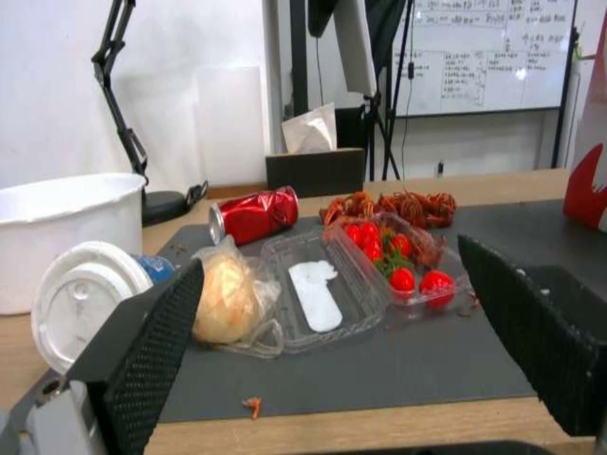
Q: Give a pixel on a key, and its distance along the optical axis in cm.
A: This photo doesn't show any key.
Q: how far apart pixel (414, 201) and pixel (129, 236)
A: 45.0cm or so.
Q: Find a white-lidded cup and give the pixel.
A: (83, 297)
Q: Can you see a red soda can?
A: Yes
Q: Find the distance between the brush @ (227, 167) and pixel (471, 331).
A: I don't see a brush.
